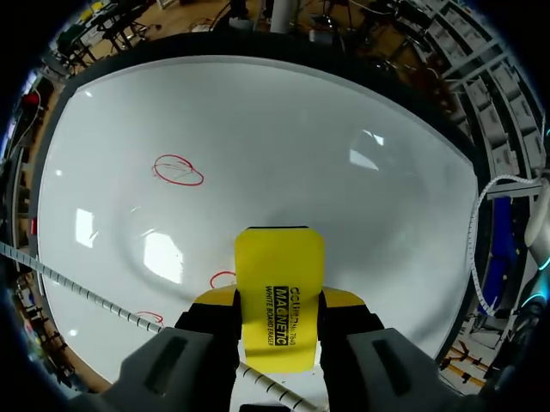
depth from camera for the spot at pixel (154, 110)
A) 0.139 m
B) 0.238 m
A) 0.139 m

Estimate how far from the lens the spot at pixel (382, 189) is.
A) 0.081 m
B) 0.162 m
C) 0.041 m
B) 0.162 m

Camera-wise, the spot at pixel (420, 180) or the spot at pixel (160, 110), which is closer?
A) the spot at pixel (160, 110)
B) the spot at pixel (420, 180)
A) the spot at pixel (160, 110)

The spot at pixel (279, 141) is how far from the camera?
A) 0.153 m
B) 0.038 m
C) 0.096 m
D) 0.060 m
A) 0.153 m

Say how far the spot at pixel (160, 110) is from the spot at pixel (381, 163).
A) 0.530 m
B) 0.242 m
B) 0.242 m

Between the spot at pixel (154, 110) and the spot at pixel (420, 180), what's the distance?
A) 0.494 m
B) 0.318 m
B) 0.318 m

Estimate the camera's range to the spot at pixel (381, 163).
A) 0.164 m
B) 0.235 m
A) 0.164 m

